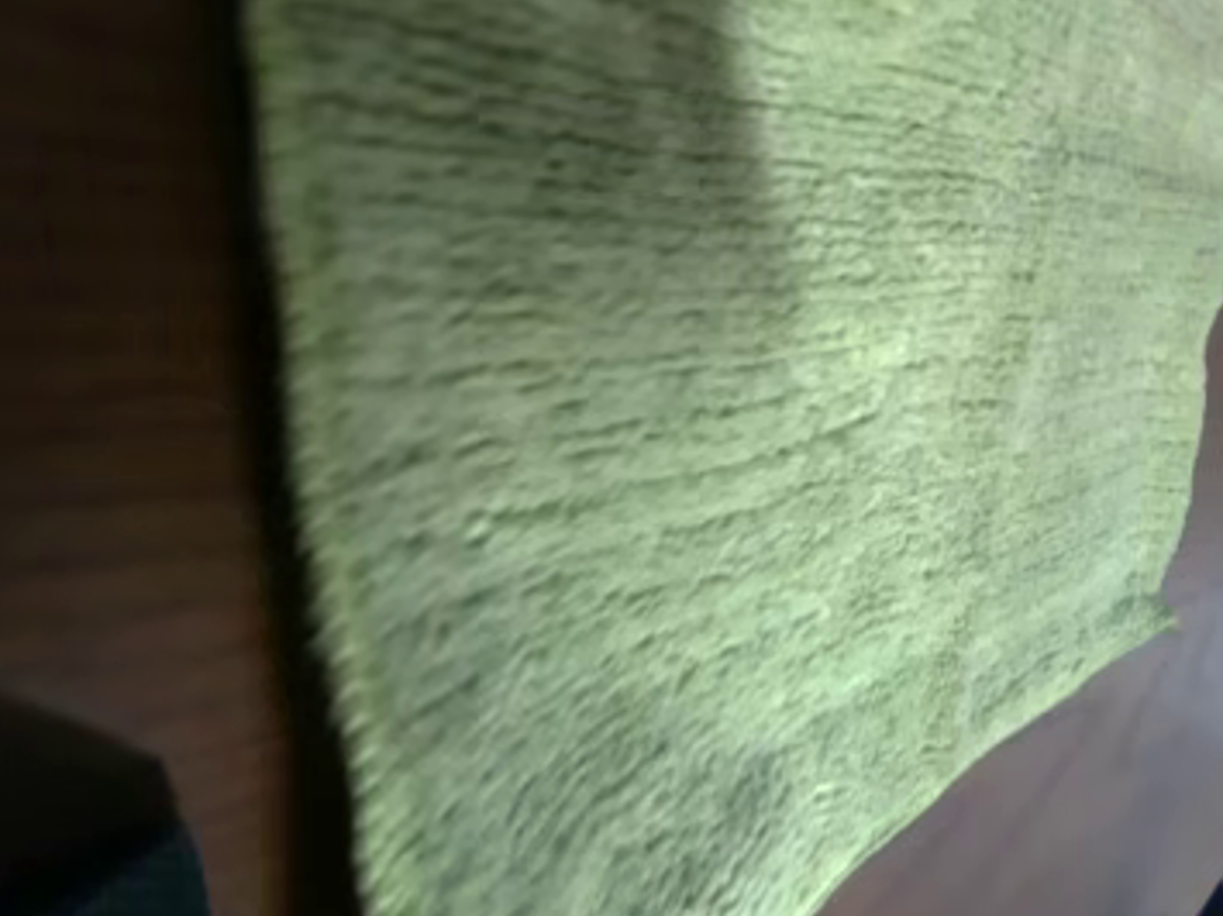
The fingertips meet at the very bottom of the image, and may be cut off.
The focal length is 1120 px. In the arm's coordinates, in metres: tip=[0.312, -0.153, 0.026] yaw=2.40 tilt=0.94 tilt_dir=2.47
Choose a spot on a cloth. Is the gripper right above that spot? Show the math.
Cloth: pixel (763, 149)
Where the gripper would land: (408, 723)
Offset right in the image ~ 0.058 m
Offset up in the image ~ 0.052 m
Image right, in the arm's axes = (cos(yaw), sin(yaw)) = (cos(2.40), sin(2.40)) = (-0.737, 0.675)
Image up, in the arm's axes = (-sin(yaw), cos(yaw)) = (-0.675, -0.737)
Move = offset right * image right + offset up * image up = 0.058 * (-0.737, 0.675) + 0.052 * (-0.675, -0.737) = (-0.078, 0.001) m
Target = tip + move = (0.312, -0.153) + (-0.078, 0.001) = (0.234, -0.152) m
Length of the move = sqrt((-0.078)**2 + 0.001**2) = 0.078 m
Lined up (within 0.02 m)? 0.078 >= 0.02, so no
